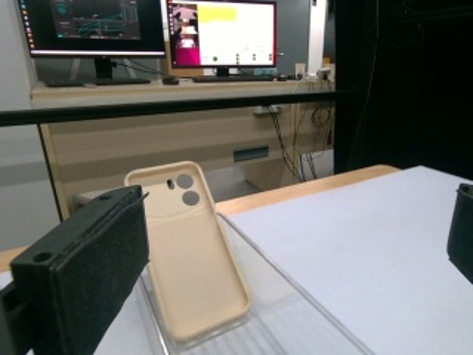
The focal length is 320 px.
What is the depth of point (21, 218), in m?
1.22
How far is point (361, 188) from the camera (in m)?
0.60
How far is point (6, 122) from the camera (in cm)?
88.6
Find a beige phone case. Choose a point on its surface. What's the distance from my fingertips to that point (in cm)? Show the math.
Where the fingertips would meet: at (289, 198), depth ≈ 11.4 cm
Beige phone case: at (188, 252), depth ≈ 30.9 cm
Forward = object depth − fingertip depth = 30.9 − 11.4 = 19.5 cm
Right of the fingertips ≈ -8.1 cm
Down from the fingertips ≈ 6.5 cm
Total distance = √(forward² + right² + down²) = √(19.5² + (-8.1)² + 6.5²) = 22.1 cm
